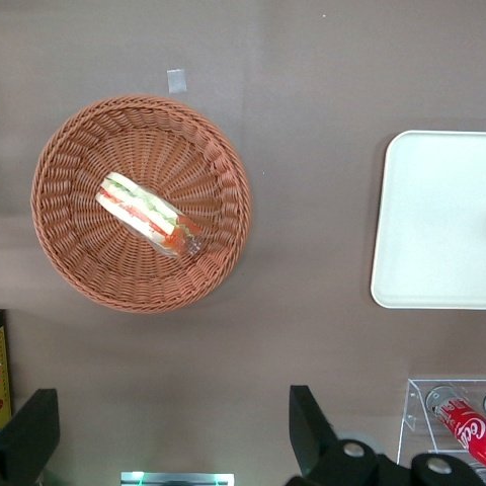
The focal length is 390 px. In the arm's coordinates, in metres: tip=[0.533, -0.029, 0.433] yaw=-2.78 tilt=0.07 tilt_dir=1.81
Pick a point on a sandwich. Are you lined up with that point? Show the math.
Sandwich: at (155, 220)
Where the gripper would land: (191, 225)
Offset right in the picture ~ -0.042 m
Offset up in the picture ~ 0.015 m
Picture right, in the arm's axes = (cos(yaw), sin(yaw)) = (cos(-2.78), sin(-2.78)) = (-0.935, -0.354)
Picture up, in the arm's axes = (-sin(yaw), cos(yaw)) = (0.354, -0.935)
Move = offset right * picture right + offset up * picture up = -0.042 * (-0.935, -0.354) + 0.015 * (0.354, -0.935) = (0.045, 0.001) m
Goal = tip + move = (0.533, -0.029) + (0.045, 0.001) = (0.578, -0.028) m
Length of the move = sqrt(0.045**2 + 0.001**2) = 0.045 m
Lined up (within 0.02 m)? 0.045 >= 0.02, so no
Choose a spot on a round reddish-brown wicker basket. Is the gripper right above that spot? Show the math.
Round reddish-brown wicker basket: at (151, 139)
Where the gripper would land: (191, 225)
Offset right in the picture ~ -0.056 m
Offset up in the picture ~ 0.112 m
Picture right, in the arm's axes = (cos(yaw), sin(yaw)) = (cos(-2.78), sin(-2.78)) = (-0.935, -0.354)
Picture up, in the arm's axes = (-sin(yaw), cos(yaw)) = (0.354, -0.935)
Move = offset right * picture right + offset up * picture up = -0.056 * (-0.935, -0.354) + 0.112 * (0.354, -0.935) = (0.092, -0.085) m
Goal = tip + move = (0.533, -0.029) + (0.092, -0.085) = (0.625, -0.114) m
Length of the move = sqrt(0.092**2 + (-0.085)**2) = 0.125 m
Lined up (within 0.02 m)? 0.125 >= 0.02, so no
